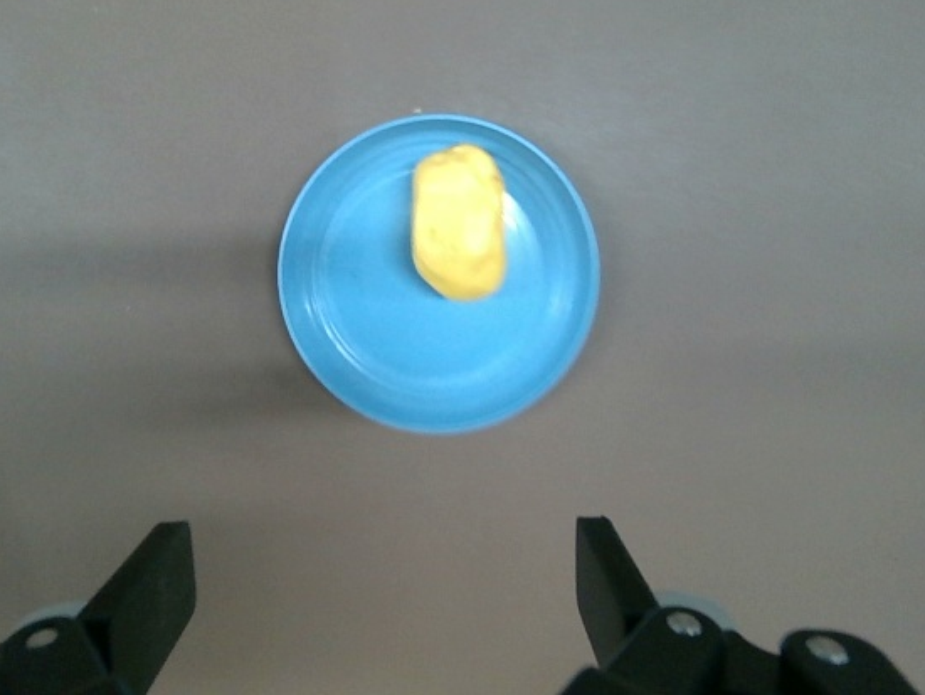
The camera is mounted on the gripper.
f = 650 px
the plate near (417,359), width
[centimetres] Tell me briefly.
Answer:
My estimate is 19.8 cm.
Work out how far the plate near (417,359) is from the camera's viewpoint. [centimetres] Tell me briefly.
Answer:
Around 42.2 cm.
